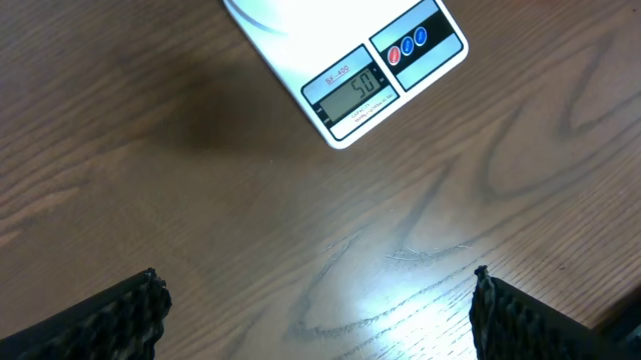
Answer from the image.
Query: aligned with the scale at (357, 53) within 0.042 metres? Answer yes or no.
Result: no
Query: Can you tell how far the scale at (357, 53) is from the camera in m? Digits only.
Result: 0.272
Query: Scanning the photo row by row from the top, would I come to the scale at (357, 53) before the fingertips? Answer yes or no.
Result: yes
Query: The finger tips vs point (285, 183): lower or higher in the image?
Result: lower
